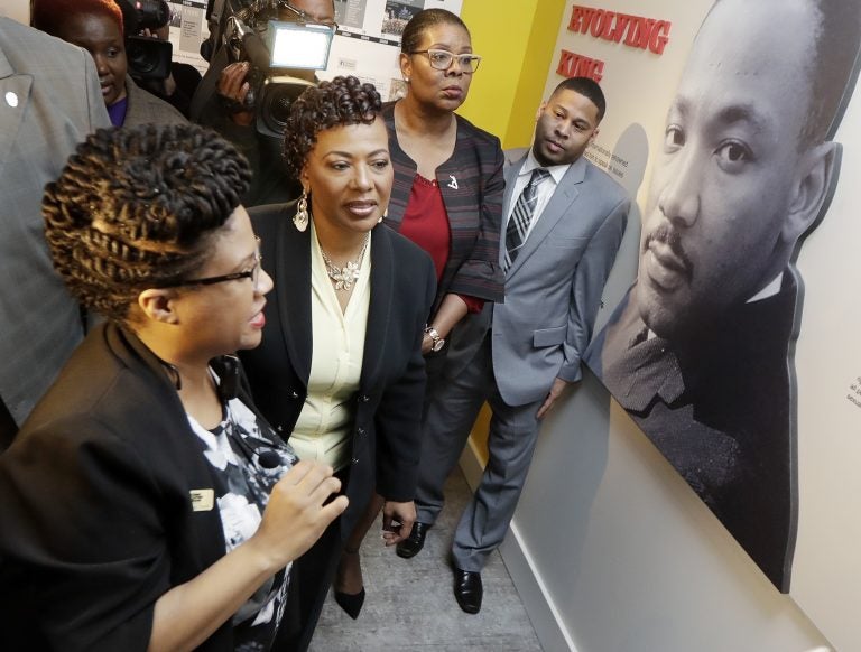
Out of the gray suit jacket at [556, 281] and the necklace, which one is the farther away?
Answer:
gray suit jacket
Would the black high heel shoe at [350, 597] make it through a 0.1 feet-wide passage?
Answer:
No.
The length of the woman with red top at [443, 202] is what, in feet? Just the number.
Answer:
5
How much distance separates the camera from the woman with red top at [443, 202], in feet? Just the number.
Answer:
9
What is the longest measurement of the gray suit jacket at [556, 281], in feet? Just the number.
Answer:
2
